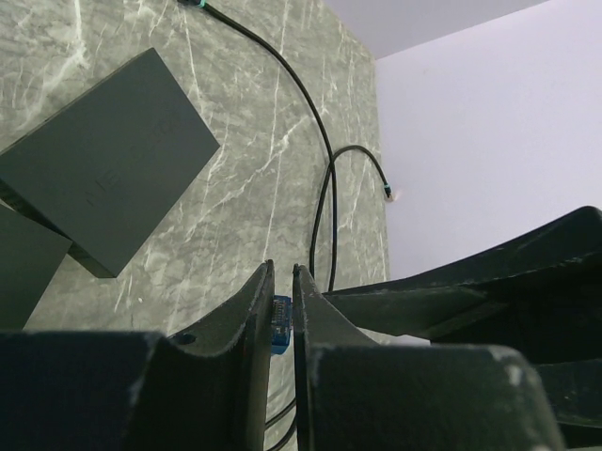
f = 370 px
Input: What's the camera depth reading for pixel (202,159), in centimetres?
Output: 33.2 cm.
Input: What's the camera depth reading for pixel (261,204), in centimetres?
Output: 43.8 cm.
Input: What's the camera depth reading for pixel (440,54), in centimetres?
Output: 76.6 cm.
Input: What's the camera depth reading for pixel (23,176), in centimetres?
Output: 21.2 cm.
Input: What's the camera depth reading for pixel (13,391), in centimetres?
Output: 3.1 cm.
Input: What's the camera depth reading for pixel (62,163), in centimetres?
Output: 23.0 cm.
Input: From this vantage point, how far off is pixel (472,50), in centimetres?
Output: 73.2 cm.
